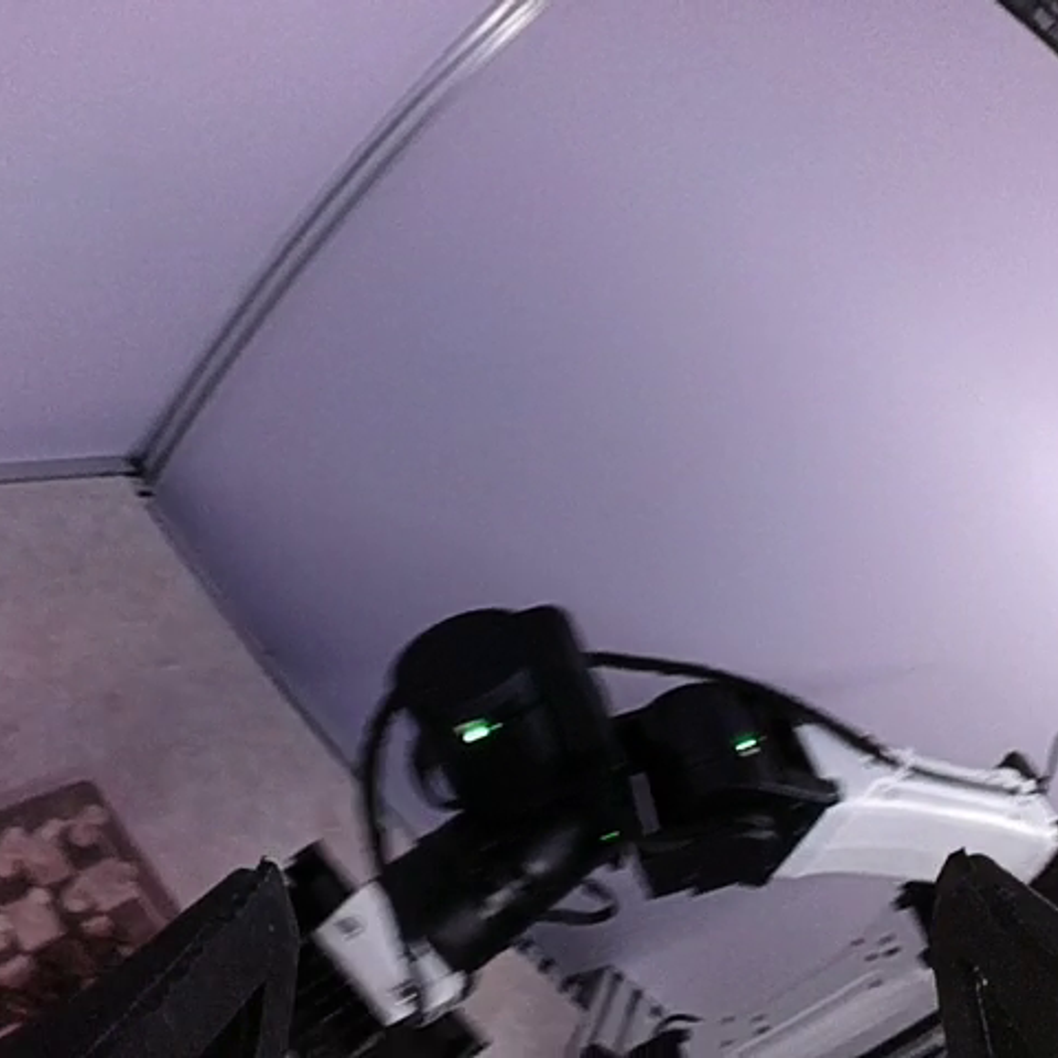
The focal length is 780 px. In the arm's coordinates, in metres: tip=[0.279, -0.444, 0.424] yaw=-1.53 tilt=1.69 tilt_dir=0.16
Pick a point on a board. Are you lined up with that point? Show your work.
Board: at (25, 884)
Going straight down, the gripper lands: below the image
Gap right in the image ≈ -0.095 m
Gap up in the image ≈ 0.181 m
Image right, in the arm's axes = (cos(yaw), sin(yaw)) = (cos(-1.53), sin(-1.53)) = (0.041, -0.999)
Image up, in the arm's axes = (-sin(yaw), cos(yaw)) = (0.999, 0.041)
Move = gap right × image right + gap up × image up = -0.095 × (0.041, -0.999) + 0.181 × (0.999, 0.041) = (0.177, 0.102) m
Target = tip + move = (0.279, -0.444) + (0.177, 0.102) = (0.456, -0.342) m
Length of the move = √(0.177² + 0.102²) = 0.204 m
Lined up (within 0.02 m)? 0.204 ≥ 0.02, so no
